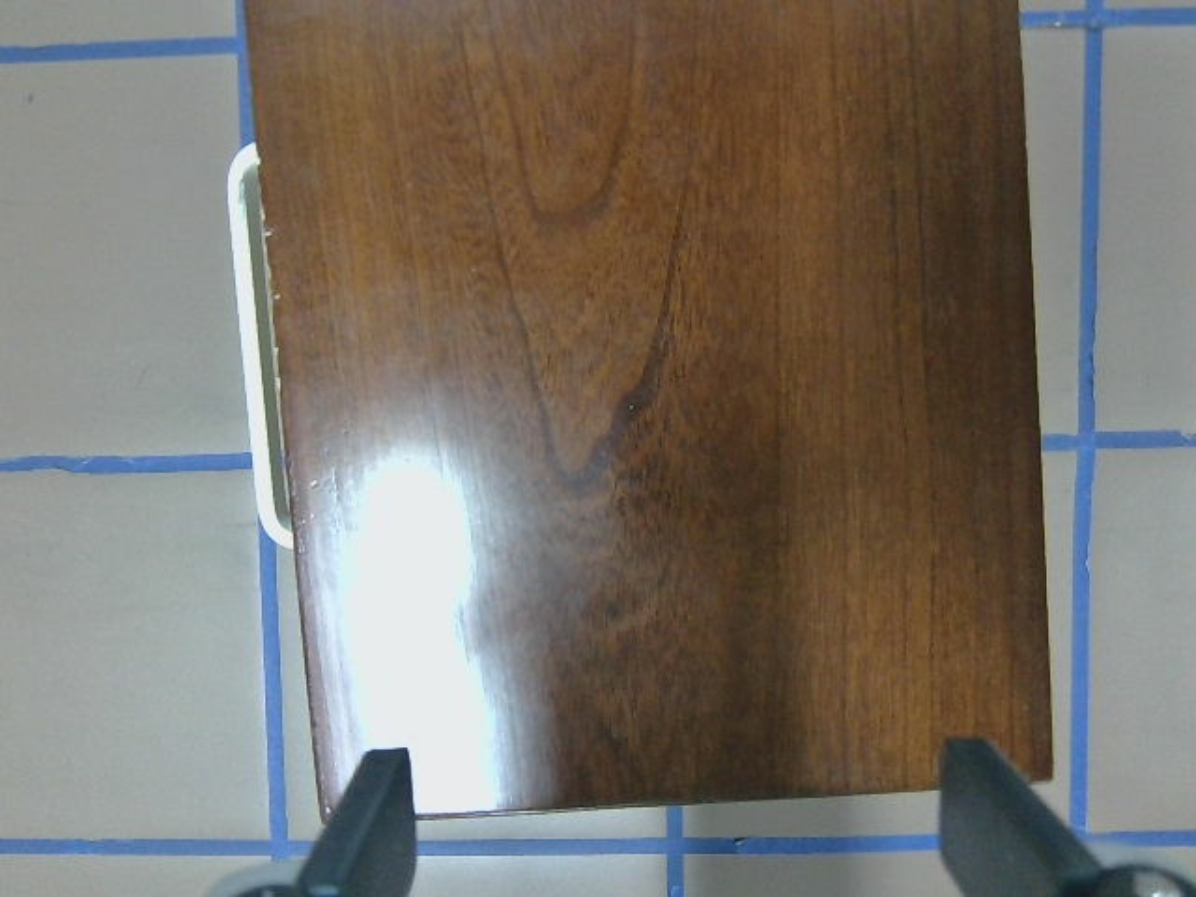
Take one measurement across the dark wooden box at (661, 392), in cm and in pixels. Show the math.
Physical span ≈ 25.7 cm
Edge pixels: (284, 411), (1036, 375)
Apparent span = √((1036 - 284)² + (411 - 375)²) = 753 px
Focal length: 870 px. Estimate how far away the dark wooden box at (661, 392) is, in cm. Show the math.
Distance from the camera = focal length × physical span / apparent span = 870 × 25.7 / 753 = 29.7 cm
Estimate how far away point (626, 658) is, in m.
0.304
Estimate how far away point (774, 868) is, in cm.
52.0
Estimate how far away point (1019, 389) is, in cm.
29.5
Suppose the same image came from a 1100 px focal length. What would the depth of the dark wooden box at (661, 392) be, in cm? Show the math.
Distance from the camera = focal length × physical span / apparent span = 1100 × 25.7 / 753 = 37.5 cm
